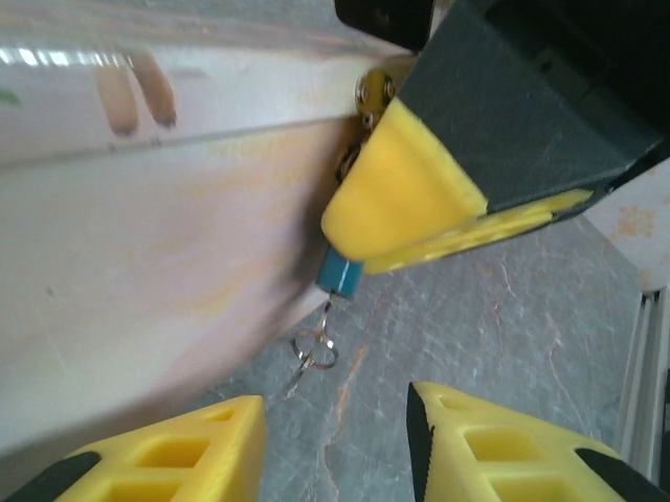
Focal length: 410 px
### Is the point at (231, 154) further back in the scene than the point at (491, 382)?
no

### How far does the camera sit from the point at (509, 375) (mm)?
319

### i need the depth for the point at (184, 344)
[mm]
100

### If I'm looking through this camera, how far away is the point at (382, 455) (mm)?
226

### am i right that the point at (67, 246) is further from camera than the point at (433, 135)
no

### Calculate the distance from the point at (382, 455) to the point at (67, 246). [mm]
210

